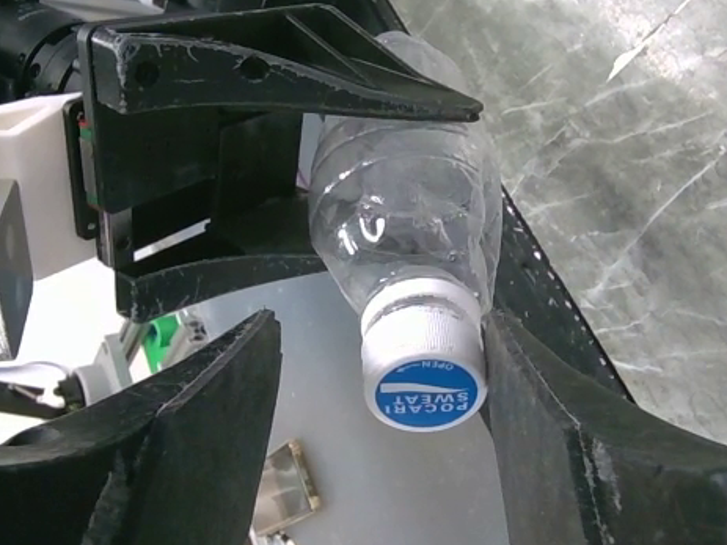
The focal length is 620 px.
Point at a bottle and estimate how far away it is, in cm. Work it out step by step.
Location: (404, 193)
Endpoints: (330, 272), (494, 278)
Span in pixels = sqrt((494 - 330)^2 + (278 - 272)^2) = 164 px
Actual span ≈ 5.1 cm
Depth = focal length * actual span / span in pixels = 620 * 5.1 / 164 = 19.3 cm
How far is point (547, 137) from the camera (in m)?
0.404
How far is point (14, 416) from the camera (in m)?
0.927
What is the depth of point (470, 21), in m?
0.444
